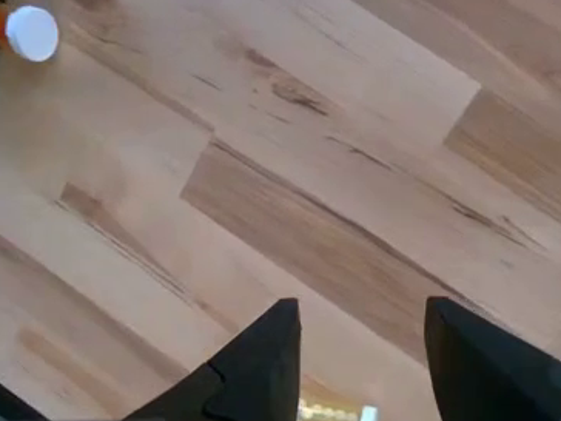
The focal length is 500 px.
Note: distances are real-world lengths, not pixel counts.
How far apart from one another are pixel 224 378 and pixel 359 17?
0.21 m

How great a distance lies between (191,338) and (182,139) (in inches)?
4.44

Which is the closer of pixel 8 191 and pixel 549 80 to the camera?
pixel 549 80

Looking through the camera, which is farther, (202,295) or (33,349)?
(33,349)

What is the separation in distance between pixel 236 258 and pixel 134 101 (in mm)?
100

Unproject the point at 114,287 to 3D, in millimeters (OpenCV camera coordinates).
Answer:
(-96, 46, 299)

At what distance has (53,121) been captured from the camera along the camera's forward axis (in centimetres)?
29.2

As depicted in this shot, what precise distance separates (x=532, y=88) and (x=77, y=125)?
9.30 inches

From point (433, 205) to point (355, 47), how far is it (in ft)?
0.28

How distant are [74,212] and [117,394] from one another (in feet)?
0.38

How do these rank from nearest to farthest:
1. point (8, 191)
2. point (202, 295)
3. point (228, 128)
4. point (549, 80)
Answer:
1. point (549, 80)
2. point (228, 128)
3. point (202, 295)
4. point (8, 191)

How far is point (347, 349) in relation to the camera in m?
0.26

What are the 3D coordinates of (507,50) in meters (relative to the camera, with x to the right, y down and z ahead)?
(0.102, -0.072, 0.219)

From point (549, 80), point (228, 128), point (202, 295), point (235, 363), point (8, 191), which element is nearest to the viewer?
point (235, 363)

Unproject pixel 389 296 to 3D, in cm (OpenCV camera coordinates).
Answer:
(5.6, 4.5, 25.3)

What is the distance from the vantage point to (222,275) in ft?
0.91

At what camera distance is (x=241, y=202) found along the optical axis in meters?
0.27

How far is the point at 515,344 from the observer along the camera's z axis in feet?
0.25

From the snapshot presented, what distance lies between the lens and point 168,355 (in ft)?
0.97

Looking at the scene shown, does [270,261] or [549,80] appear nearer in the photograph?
[549,80]

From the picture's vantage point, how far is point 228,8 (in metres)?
0.25

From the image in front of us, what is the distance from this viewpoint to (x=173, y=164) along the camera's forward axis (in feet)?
0.90

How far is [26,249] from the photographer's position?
1.027 ft
